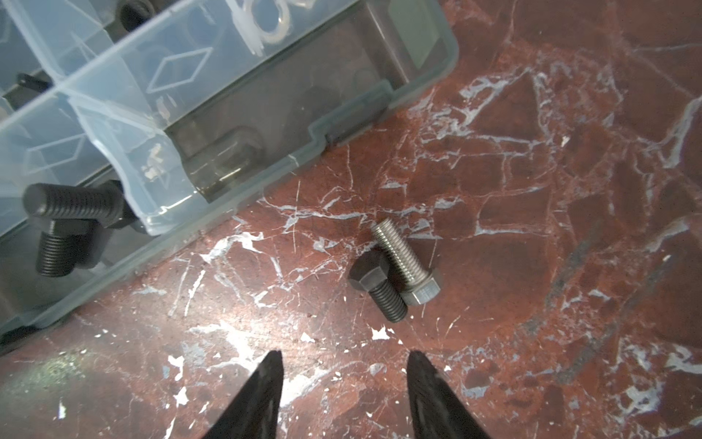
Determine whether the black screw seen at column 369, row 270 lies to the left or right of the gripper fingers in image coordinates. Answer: right
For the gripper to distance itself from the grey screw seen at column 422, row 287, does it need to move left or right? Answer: left
